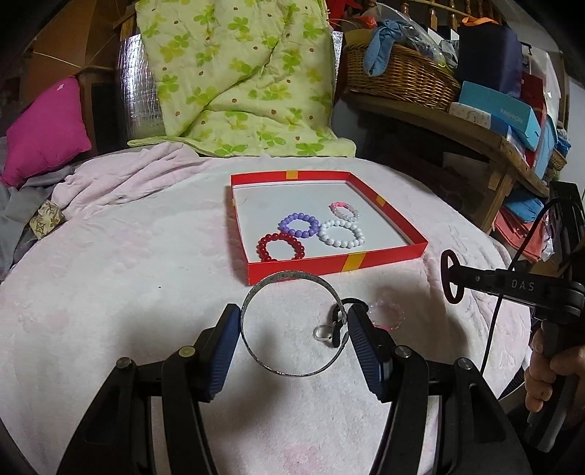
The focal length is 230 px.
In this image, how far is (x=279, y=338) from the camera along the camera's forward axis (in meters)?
0.20

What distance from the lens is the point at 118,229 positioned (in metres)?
0.31

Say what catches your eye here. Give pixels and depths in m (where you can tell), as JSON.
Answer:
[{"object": "clear ring", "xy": [324, 333]}, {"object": "silver bangle", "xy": [290, 285]}, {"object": "magenta cushion", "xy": [44, 132]}, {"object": "red tray", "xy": [329, 265], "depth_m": 0.254}, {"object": "green quilt", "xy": [238, 76], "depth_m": 0.661}, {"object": "pink bead bracelet", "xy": [389, 314]}]

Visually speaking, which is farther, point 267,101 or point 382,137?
point 382,137

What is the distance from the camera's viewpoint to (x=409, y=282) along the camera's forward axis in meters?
0.27

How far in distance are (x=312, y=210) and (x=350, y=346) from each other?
0.783 feet

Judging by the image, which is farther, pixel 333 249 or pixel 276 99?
pixel 276 99

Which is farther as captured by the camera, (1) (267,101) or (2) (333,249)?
(1) (267,101)

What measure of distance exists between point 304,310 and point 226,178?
0.39 metres

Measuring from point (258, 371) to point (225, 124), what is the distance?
2.676 ft

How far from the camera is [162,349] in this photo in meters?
0.17

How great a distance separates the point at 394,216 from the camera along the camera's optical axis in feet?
1.19

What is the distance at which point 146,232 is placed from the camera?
30.3cm

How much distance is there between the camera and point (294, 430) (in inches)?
5.31

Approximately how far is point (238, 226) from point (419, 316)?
25.1 cm

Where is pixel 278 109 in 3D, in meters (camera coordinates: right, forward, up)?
(-0.053, 0.728, 0.535)

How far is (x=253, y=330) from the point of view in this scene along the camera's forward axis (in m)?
0.20

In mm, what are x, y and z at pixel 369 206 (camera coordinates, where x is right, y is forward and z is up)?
(151, 414, 87)
